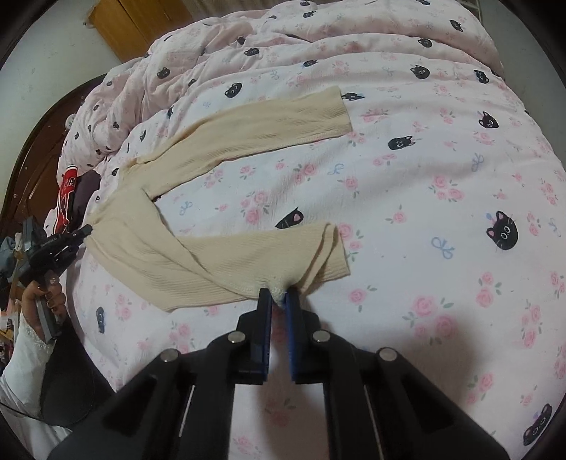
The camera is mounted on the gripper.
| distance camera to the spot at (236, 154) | 0.24m |
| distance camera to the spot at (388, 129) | 0.18m |
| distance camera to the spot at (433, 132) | 0.15m |
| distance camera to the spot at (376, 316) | 0.11m |
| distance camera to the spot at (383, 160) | 0.15m |
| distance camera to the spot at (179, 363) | 0.06m |
